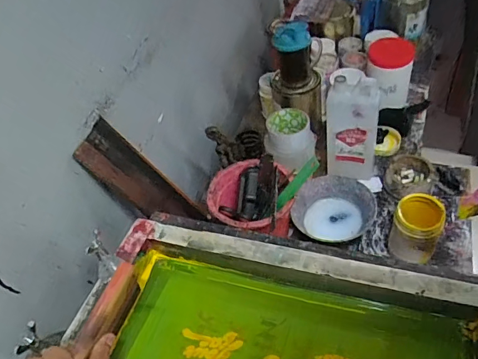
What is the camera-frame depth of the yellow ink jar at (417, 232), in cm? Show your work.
Opposite edges: (416, 193), (417, 264)
Real size parallel to the image plane ≈ 12.2 cm
Apparent size = √((417 - 416)² + (264 - 193)²) = 71 px
Focal length ≈ 410 px
Depth = focal length · real size / apparent size = 410 · 12.2 / 71 = 70.5 cm
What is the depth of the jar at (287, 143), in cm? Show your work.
Opposite edges: (289, 108), (289, 171)
Real size parallel to the image plane ≈ 12.6 cm
Apparent size = 171 - 108 = 63 px
Depth = focal length · real size / apparent size = 410 · 12.6 / 63 = 82.0 cm
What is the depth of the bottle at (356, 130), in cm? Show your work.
Opposite edges: (355, 69), (345, 177)
Real size parallel to the image plane ≈ 21.1 cm
Apparent size = √((355 - 345)² + (177 - 69)²) = 108 px
Depth = focal length · real size / apparent size = 410 · 21.1 / 108 = 80.1 cm
